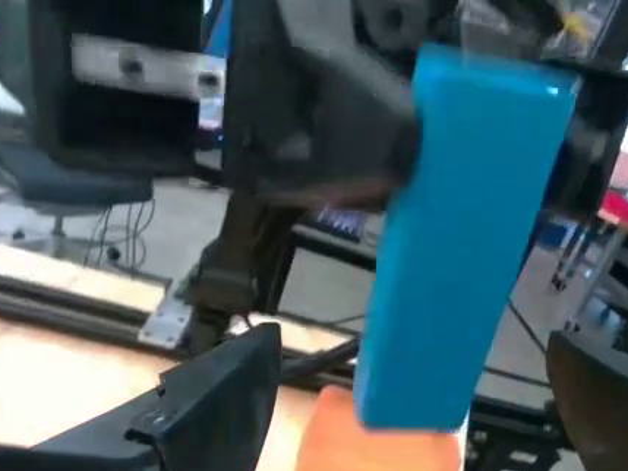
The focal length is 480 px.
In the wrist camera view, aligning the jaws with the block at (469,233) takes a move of 0.6 cm to the right and 3.1 cm up.
